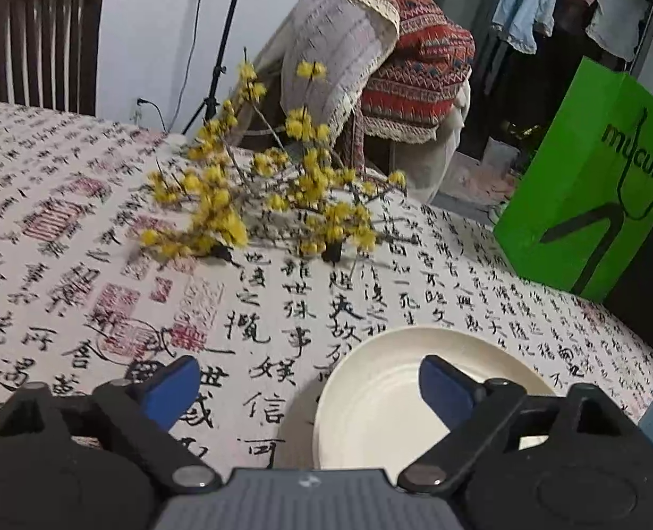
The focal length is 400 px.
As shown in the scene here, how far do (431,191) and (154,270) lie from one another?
96.6 cm

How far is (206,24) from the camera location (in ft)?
4.296

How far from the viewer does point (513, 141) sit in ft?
11.193

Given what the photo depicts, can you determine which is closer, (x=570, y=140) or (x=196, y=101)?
(x=570, y=140)

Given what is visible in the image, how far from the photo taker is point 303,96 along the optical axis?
2.657 feet

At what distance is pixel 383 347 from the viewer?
0.819 ft

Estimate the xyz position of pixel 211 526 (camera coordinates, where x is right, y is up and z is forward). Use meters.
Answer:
(-0.016, -0.038, 0.047)

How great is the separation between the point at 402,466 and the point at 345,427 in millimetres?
42

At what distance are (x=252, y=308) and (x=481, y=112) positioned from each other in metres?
3.254

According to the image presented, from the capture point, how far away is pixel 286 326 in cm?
27.0

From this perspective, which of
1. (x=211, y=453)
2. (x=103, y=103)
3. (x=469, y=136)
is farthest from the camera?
(x=469, y=136)

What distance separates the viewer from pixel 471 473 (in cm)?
6.4

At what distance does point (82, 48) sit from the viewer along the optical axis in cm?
73.8

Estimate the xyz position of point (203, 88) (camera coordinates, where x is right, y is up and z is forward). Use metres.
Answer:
(-0.501, 0.727, 1.470)

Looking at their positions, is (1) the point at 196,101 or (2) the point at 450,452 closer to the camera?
(2) the point at 450,452

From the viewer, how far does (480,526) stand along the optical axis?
0.046 metres

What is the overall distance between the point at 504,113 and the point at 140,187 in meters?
3.391

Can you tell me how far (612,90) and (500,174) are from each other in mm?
3434

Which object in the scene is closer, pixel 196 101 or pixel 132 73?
pixel 132 73

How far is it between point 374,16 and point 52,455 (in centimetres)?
90.0

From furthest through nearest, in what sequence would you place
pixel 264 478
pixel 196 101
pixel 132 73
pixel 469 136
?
pixel 469 136 → pixel 196 101 → pixel 132 73 → pixel 264 478

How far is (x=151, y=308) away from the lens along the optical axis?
0.242 m

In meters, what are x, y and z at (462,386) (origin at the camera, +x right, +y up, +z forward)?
(0.040, -0.035, 0.107)
